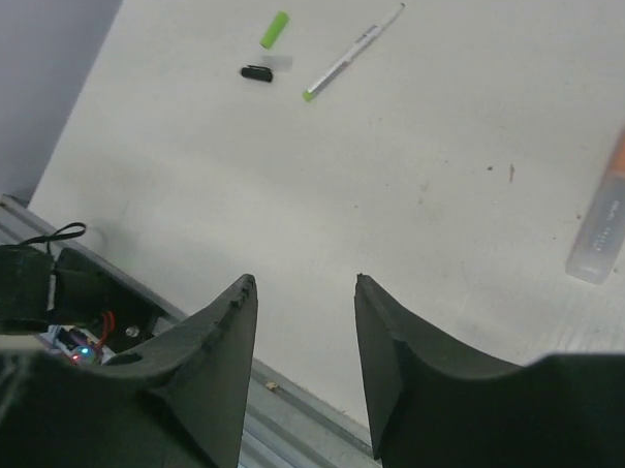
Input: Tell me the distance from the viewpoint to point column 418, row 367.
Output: roughly 6.8 cm
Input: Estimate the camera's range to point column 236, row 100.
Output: roughly 46.2 cm
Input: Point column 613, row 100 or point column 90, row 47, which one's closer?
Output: point column 613, row 100
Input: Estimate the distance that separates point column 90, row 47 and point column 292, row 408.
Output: roughly 66.8 cm
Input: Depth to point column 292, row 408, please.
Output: roughly 35.1 cm
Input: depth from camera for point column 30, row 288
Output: roughly 37.5 cm
